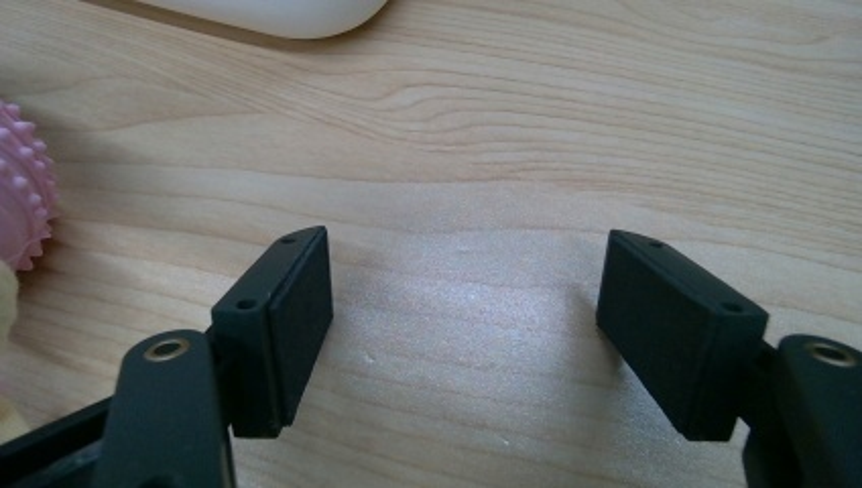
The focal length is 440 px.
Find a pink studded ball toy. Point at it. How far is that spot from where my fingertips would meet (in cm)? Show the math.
Where the fingertips would meet: pixel (465, 269), depth ≈ 11.2 cm
Pink studded ball toy: pixel (27, 188), depth ≈ 9.2 cm
Forward = object depth − fingertip depth = 9.2 − 11.2 = -2.0 cm
Right of the fingertips ≈ -9.4 cm
Down from the fingertips ≈ -1.8 cm
Distance = √(forward² + right² + down²) = √((-2.0)² + (-9.4)² + (-1.8)²) = 9.8 cm
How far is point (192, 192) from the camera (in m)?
0.121
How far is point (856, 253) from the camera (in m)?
0.114
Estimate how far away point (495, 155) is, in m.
0.128
